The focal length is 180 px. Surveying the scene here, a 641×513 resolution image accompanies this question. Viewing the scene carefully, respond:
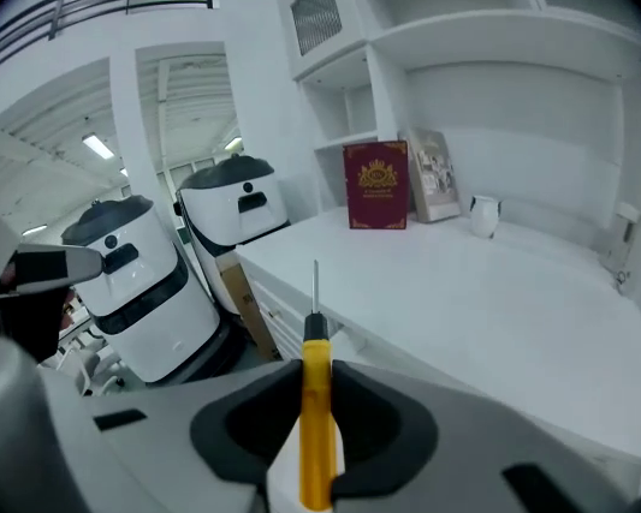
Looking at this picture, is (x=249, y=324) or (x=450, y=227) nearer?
(x=450, y=227)

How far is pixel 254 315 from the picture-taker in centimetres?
77.7

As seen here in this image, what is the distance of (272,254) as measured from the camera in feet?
1.486

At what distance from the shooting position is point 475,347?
0.151m

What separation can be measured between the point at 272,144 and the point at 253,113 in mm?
366

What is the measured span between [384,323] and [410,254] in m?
0.201

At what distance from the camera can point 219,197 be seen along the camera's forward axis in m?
0.800

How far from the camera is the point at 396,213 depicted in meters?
0.459

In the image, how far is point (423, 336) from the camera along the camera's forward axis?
182 mm

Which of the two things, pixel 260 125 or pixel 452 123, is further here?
pixel 260 125

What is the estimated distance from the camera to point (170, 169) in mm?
4279

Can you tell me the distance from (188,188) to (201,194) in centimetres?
11.5

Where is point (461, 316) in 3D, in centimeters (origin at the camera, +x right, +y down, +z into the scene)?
(18.4, 7.5, 19.5)

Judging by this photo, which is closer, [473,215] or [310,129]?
[473,215]

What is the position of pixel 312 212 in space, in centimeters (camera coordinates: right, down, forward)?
(-5.5, -29.5, 118.8)

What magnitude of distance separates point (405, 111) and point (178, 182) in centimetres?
638.7

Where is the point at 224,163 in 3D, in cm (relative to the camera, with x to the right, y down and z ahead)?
(-48.0, -47.4, 80.8)

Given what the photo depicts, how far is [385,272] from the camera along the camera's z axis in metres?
0.311

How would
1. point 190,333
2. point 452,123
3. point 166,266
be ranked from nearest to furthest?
point 452,123, point 166,266, point 190,333

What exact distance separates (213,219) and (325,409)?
952 mm

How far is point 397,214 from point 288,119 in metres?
0.976

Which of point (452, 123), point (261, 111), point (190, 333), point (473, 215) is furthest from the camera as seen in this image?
point (261, 111)

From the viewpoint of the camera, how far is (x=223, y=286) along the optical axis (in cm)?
97.9
